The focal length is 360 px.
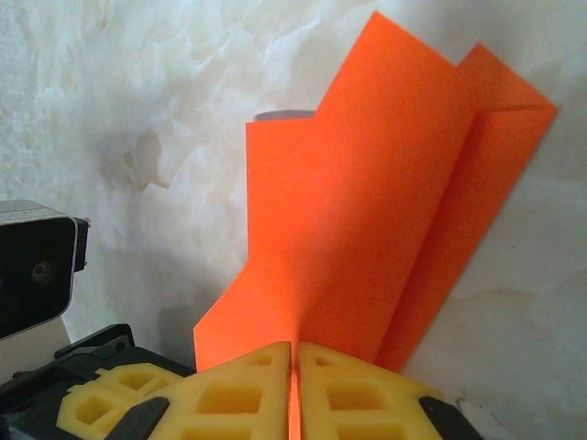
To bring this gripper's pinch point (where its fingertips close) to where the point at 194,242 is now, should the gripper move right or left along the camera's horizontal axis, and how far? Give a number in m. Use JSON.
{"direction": "left", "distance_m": 0.041}

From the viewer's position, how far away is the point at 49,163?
0.280 m

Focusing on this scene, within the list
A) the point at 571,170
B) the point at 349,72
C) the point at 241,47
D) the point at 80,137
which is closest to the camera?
the point at 571,170

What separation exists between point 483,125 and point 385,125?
1.9cm

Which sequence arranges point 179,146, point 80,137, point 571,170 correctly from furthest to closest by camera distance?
point 80,137
point 179,146
point 571,170

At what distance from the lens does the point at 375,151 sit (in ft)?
0.264

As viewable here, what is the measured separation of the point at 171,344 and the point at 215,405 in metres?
0.114

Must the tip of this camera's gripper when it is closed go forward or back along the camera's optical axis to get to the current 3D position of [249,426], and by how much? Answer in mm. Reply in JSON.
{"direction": "back", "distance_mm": 36}

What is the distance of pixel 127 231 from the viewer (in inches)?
7.53

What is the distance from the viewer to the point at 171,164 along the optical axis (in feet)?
0.495

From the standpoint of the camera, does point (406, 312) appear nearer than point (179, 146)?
Yes

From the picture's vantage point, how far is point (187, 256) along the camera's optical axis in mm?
152

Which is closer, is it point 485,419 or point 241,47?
point 485,419

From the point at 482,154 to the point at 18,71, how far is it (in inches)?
15.03

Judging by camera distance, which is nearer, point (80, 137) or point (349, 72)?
point (349, 72)

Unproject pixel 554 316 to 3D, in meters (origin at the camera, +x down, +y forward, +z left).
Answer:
(0.017, 0.065, -0.048)

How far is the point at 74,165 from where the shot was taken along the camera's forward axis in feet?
0.778

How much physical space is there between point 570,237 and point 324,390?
0.051 metres

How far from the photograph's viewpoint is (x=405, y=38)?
0.074 metres

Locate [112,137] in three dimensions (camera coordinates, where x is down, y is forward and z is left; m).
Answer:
(-0.046, 0.190, 0.096)

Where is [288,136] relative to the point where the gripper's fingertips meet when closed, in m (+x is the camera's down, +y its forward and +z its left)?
(-0.059, 0.004, 0.002)

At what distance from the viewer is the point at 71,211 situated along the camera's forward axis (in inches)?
10.03

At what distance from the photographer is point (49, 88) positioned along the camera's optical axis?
25.5 cm

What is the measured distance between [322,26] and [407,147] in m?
0.041

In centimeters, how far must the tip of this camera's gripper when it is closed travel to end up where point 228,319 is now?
3.8

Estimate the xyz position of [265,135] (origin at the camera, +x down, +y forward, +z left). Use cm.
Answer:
(-2.5, 10.3, 0.8)

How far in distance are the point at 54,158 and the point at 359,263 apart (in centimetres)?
27.4
